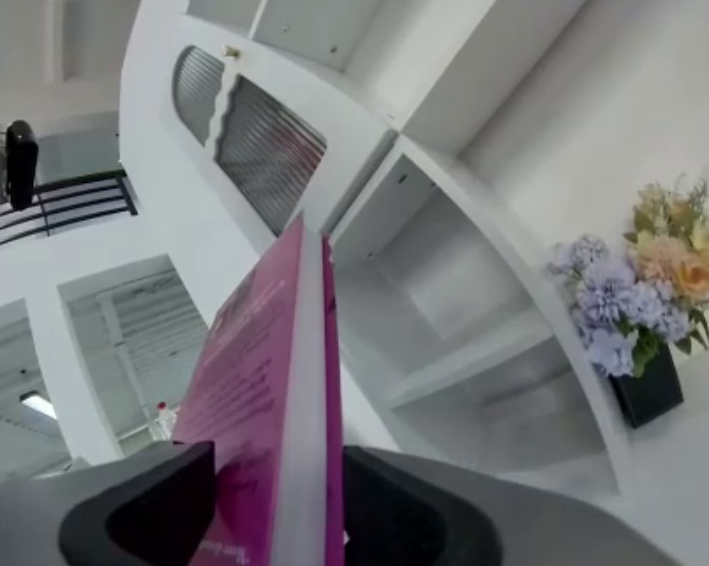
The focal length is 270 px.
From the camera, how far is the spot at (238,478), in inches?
Roughly 3.3 in

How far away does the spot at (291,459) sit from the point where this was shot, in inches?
Roughly 3.2 in

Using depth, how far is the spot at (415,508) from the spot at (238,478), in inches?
Roughly 2.7 in

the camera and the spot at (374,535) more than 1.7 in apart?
Yep

